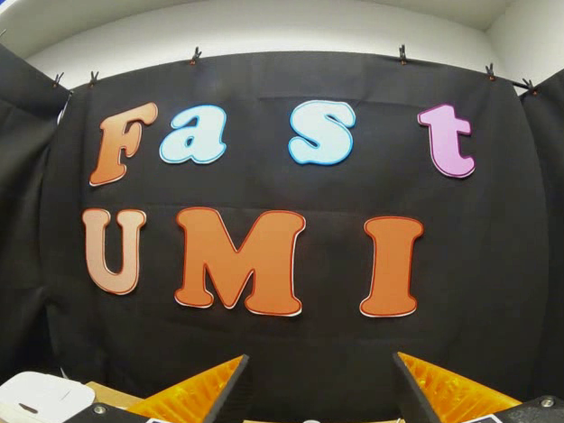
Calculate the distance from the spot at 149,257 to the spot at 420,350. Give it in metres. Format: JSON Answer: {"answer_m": 0.813}
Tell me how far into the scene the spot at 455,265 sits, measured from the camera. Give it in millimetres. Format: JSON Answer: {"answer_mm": 680}
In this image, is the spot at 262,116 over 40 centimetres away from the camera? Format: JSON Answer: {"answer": true}
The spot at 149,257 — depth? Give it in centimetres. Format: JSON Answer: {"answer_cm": 75.8}
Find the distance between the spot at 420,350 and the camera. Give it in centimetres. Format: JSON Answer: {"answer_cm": 63.6}
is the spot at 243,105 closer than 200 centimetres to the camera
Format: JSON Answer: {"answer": true}
